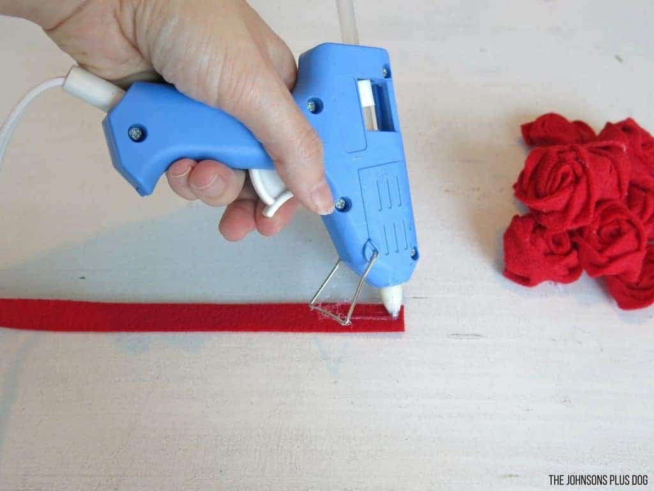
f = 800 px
Hey, how wide's the glue gun trigger? Measure in inches. Tell me briefly.
0.4 inches or so.
